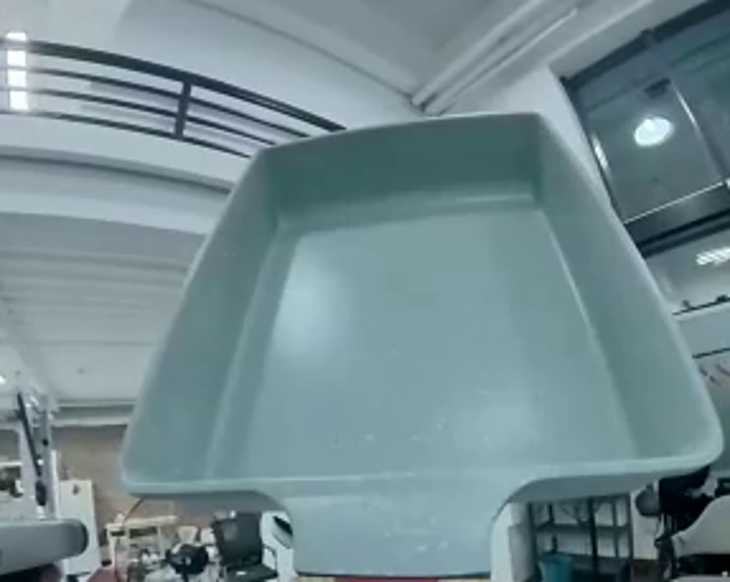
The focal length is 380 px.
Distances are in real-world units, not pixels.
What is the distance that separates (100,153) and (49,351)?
3.05m

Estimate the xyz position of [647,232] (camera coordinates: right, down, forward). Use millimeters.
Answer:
(2311, -610, 2837)

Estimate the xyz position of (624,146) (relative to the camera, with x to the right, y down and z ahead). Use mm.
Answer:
(2346, -1481, 3232)

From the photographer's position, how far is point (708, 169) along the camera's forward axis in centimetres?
259.1

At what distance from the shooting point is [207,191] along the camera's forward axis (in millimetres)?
2086

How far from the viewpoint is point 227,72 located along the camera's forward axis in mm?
3029

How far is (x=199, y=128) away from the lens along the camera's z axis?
2520 millimetres

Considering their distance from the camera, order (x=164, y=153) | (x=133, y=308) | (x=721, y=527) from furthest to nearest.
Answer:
1. (x=133, y=308)
2. (x=164, y=153)
3. (x=721, y=527)

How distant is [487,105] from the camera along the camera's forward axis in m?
4.21

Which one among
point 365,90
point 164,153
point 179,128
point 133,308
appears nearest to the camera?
point 164,153

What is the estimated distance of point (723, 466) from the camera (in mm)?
1918

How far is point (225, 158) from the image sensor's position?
2.11m

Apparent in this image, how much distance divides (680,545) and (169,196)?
3070 mm

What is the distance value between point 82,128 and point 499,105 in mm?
3822

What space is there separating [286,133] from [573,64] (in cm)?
300.6

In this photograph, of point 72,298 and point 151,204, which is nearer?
point 151,204

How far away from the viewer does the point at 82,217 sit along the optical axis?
1.66 metres

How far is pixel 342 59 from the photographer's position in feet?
13.22

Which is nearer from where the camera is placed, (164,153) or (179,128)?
(164,153)

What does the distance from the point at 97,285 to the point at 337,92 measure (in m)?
2.71

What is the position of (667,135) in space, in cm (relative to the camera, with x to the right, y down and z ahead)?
(259.4, -154.0, 291.3)

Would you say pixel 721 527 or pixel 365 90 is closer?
pixel 721 527

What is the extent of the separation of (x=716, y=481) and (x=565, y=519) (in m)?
1.24
